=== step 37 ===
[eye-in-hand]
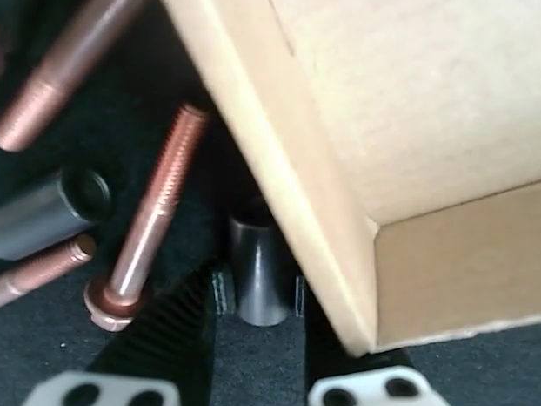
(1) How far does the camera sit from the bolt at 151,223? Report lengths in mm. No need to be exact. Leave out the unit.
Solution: 112
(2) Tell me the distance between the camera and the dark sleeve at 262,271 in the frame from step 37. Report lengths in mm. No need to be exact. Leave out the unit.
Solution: 113
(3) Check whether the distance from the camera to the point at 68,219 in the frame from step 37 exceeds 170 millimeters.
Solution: no
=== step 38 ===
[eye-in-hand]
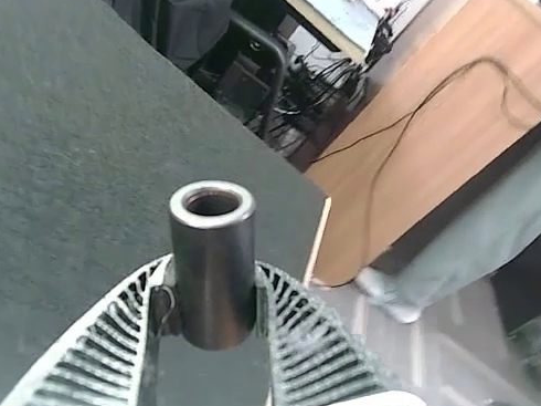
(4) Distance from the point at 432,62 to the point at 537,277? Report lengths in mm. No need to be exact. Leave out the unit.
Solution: 1387
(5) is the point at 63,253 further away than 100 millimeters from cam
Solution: yes
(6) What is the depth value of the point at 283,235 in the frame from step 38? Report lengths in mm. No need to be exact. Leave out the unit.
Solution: 386
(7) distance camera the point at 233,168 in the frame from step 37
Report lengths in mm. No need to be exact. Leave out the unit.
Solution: 116
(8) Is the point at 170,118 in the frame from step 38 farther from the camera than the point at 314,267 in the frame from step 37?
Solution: yes
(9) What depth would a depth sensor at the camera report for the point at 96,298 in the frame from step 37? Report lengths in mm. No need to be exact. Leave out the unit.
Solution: 128
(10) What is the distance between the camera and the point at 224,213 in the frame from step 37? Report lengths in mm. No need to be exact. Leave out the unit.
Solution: 123
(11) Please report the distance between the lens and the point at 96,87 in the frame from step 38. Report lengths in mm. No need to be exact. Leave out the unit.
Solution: 341
